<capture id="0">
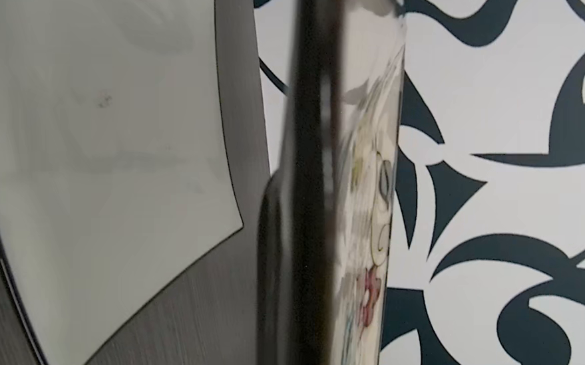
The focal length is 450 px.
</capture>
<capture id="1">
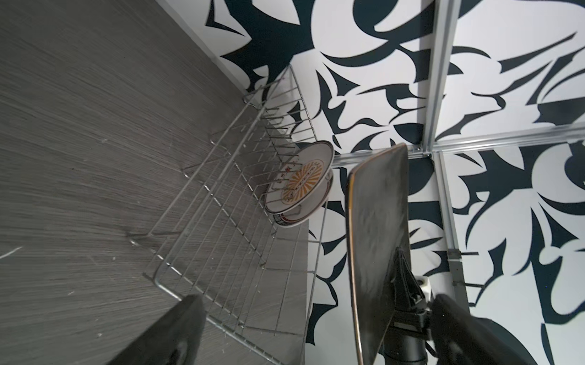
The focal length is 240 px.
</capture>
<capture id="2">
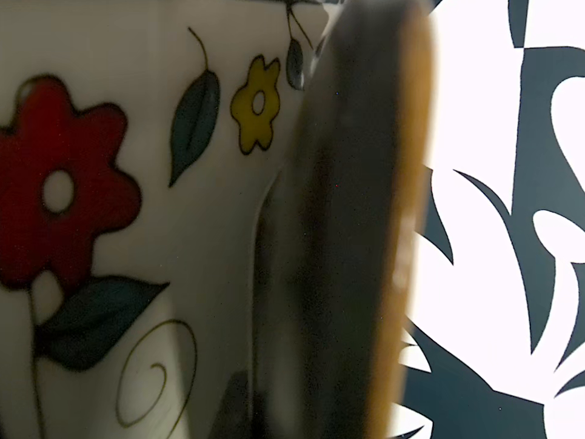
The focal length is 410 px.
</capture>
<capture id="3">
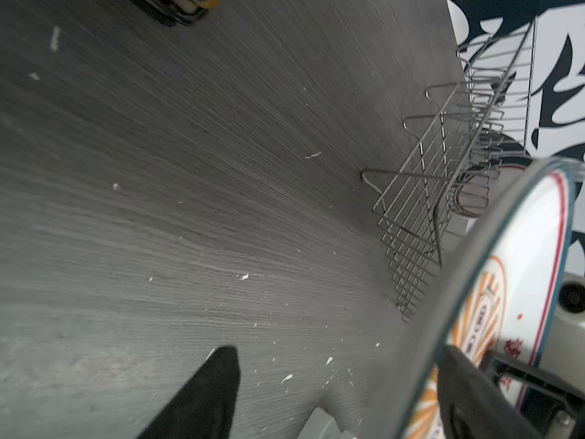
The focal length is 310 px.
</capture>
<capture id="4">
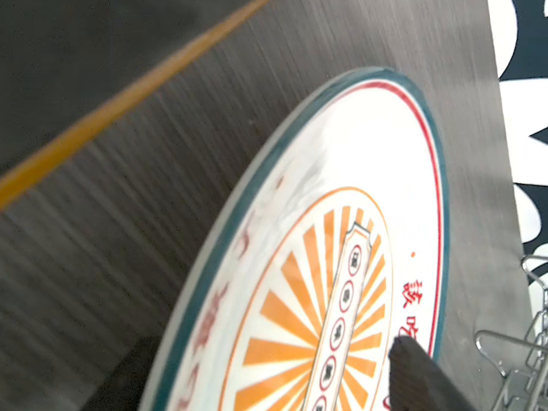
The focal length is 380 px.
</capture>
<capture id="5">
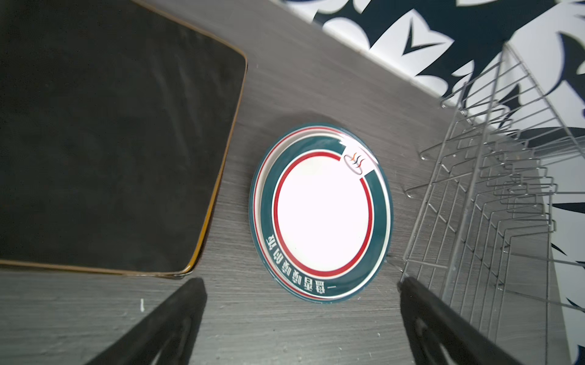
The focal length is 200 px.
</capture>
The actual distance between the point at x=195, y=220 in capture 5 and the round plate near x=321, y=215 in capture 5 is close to 15.1 cm.
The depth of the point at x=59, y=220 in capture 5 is 13.6 cm.
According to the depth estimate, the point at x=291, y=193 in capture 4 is 12.0 cm from the camera.
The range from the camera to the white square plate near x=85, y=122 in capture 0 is 25.1 cm.
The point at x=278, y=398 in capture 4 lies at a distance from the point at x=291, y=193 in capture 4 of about 6.5 cm.
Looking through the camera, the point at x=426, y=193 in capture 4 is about 19.1 cm away.
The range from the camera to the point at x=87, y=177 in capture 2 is 8.4 cm.
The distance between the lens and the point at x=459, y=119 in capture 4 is 25.9 cm.
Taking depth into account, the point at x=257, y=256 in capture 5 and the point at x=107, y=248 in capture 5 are 12.8 cm apart.
